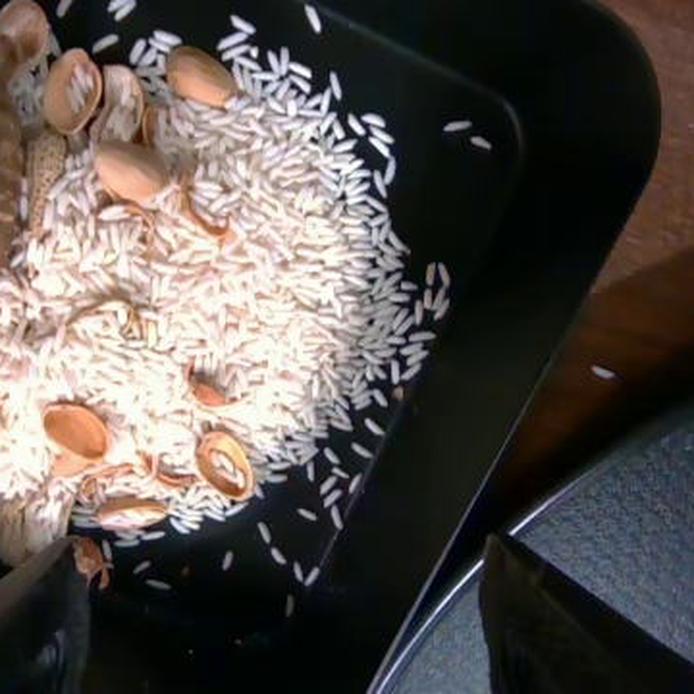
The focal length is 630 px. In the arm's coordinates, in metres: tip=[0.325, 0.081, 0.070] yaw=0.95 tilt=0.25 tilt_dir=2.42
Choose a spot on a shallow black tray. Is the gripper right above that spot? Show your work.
Shallow black tray: pixel (517, 116)
Where the gripper would land: (279, 418)
Gap right in the picture ≈ 0.057 m
Gap up in the picture ≈ 0.078 m
Picture right, in the arm's axes = (cos(yaw), sin(yaw)) = (cos(0.95), sin(0.95)) = (0.582, 0.813)
Picture up, in the arm's axes = (-sin(yaw), cos(yaw)) = (-0.813, 0.582)
Move = gap right * picture right + gap up * picture up = 0.057 * (0.582, 0.813) + 0.078 * (-0.813, 0.582) = (-0.030, 0.092) m
New position = tip + move = (0.325, 0.081) + (-0.030, 0.092) = (0.295, 0.173) m
Length of the move = sqrt((-0.030)^2 + 0.092^2) = 0.097 m
Lined up (within 0.02 m)? 0.097 >= 0.02, so no
